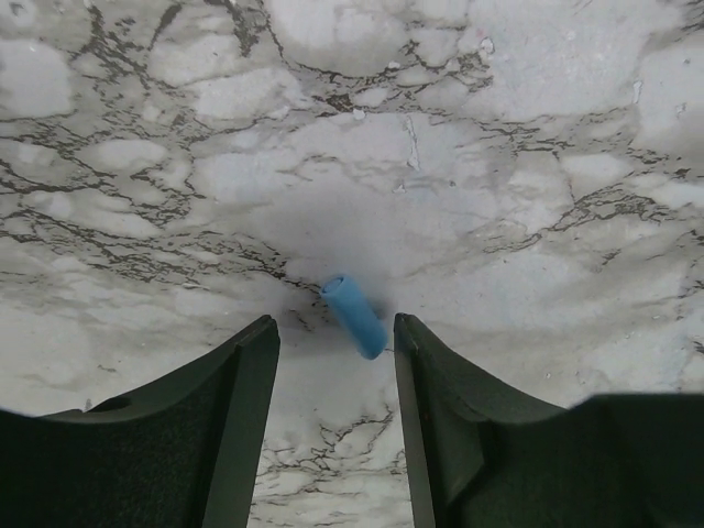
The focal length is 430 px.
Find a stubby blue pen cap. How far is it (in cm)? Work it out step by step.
Pixel: (355, 317)
Edges: (331, 278), (382, 351)
Apparent size = √((382 − 331)² + (351 − 278)²) = 89 px
True size ≈ 3.2 cm
Depth = focal length × true size / apparent size = 430 × 3.2 / 89 = 15.5 cm
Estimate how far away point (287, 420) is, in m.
0.18
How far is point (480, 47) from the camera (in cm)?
13.0
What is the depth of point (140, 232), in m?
0.14
